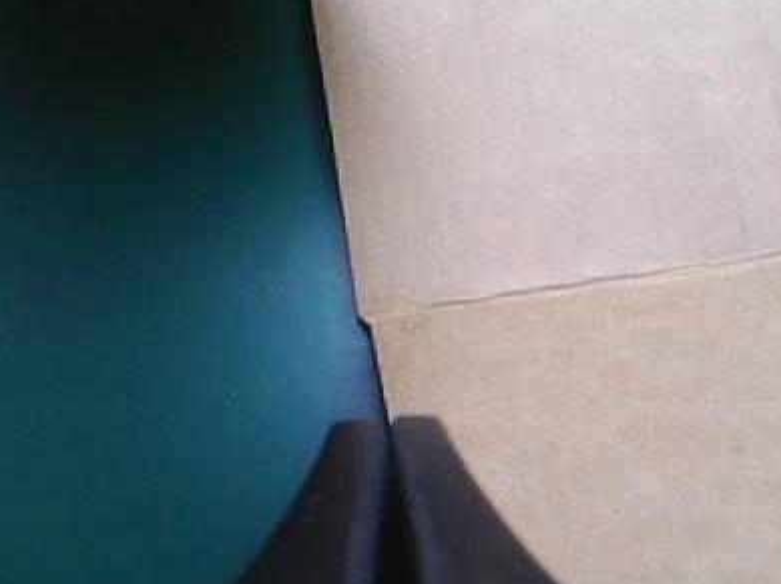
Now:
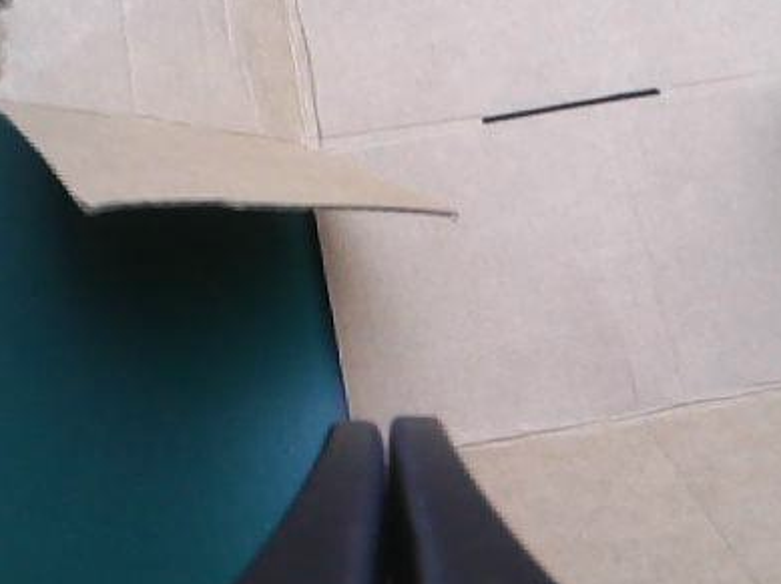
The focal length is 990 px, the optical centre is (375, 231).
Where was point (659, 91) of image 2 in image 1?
out of view
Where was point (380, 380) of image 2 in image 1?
[393, 205]
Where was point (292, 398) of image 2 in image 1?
[272, 225]
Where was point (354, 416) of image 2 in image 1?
[356, 251]
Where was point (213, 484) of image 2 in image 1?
[161, 337]
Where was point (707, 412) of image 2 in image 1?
out of view
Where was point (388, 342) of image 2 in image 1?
[405, 154]
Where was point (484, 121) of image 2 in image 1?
out of view
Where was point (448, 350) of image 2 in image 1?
[488, 167]
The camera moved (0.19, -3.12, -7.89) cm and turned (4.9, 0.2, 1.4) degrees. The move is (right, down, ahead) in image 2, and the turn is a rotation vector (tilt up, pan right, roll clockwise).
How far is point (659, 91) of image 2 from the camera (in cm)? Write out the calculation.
Same point in image 1: out of view, so can't triangulate
Depth ≈ 32.2 cm
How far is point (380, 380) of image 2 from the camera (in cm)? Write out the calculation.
Same point in image 1: (393, 205)
Lens distortion: small
With the camera's turn undone = (393, 205) rotated by (-4.9, -0.2, -1.4) degrees = (390, 289)
Disparity in y = 289 − 380 = -91 px
Pixels from centre = 289 − 231 = 58 px
Depth = (focal length × move down − pixels from centre × move ahead) ÷ disparity = (990 × (-3.12) − 58 × (-7.89)) ÷ (-91) = (-3088.8 − (-457.62)) ÷ (-91) = -2631.18 ÷ (-91) = 28.9 cm
